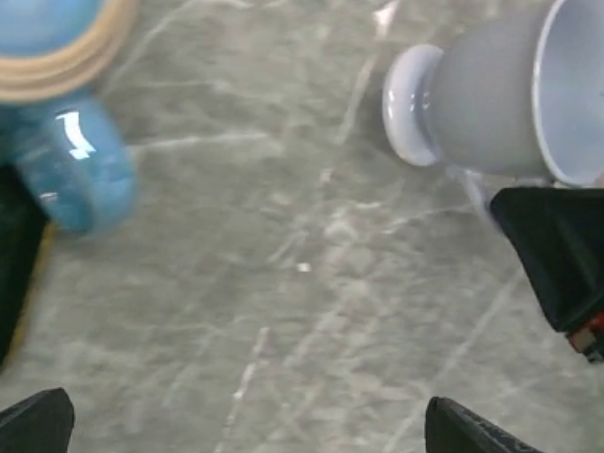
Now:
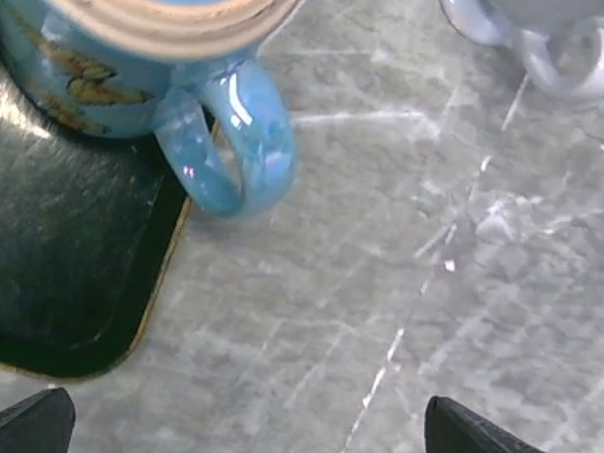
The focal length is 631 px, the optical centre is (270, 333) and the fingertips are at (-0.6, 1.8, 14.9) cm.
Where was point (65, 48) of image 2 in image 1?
out of view
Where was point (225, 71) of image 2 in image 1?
[62, 110]
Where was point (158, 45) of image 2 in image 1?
out of view
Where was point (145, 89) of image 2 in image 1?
out of view
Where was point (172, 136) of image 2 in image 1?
[28, 166]
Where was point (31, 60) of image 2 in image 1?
out of view
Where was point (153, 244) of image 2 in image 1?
[21, 265]
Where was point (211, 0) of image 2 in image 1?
[41, 54]
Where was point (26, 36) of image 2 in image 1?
out of view
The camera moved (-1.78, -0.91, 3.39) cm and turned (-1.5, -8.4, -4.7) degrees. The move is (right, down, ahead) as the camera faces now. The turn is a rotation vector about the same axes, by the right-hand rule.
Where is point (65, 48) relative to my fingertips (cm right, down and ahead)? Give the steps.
In image 1: out of view, so can't triangulate
Depth ≈ 16.0 cm
Right of the camera = (x - centre x) · depth / focal length = (65 - 270) · 16.0 / 631 = -5.2 cm
Down from the camera = (y - centre y) · depth / focal length = (48 - 333) · 16.0 / 631 = -7.2 cm
From the fingertips = (right, down, depth) - fingertips = (-5.2, -7.2, 16.0) - (-0.6, 1.8, 14.9) = (-4.6, -9.0, 1.1) cm
Would closing now pinch that exact spot? no
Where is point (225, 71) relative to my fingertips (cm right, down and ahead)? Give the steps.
In image 1: (62, 110)
Lens distortion: small
With the camera's turn undone = (62, 110) rotated by (1.5, 8.4, 4.7) degrees = (178, 87)
Disparity in x = 178 - 225 = -47 px
Pixels from centre = 178 - 270 = -92 px
Depth = (focal length · move right - pixels from centre · move ahead) / disparity = (631 · (-1.78) - (-92) · 3.39) / (-47) = (-1123.18 - (-311.88)) / (-47) = -811.3 / (-47) = 17.3 cm
Right of the camera = (x - centre x) · depth / focal length = (225 - 270) · 17.3 / 631 = -1.2 cm
Down from the camera = (y - centre y) · depth / focal length = (71 - 333) · 17.3 / 631 = -7.2 cm
From the fingertips = (right, down, depth) - fingertips = (-1.2, -7.2, 17.3) - (-0.6, 1.8, 14.9) = (-0.6, -9.0, 2.4) cm
Would closing now pinch that exact spot? no
